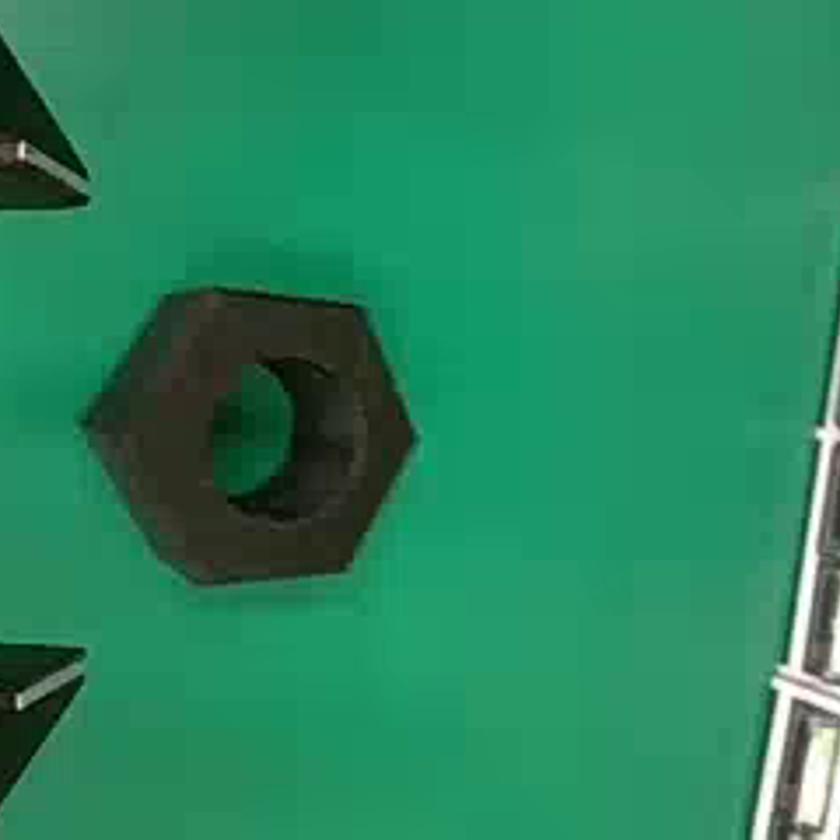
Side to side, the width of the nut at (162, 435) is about 3.9 in.
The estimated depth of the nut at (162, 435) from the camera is 8.1 in.
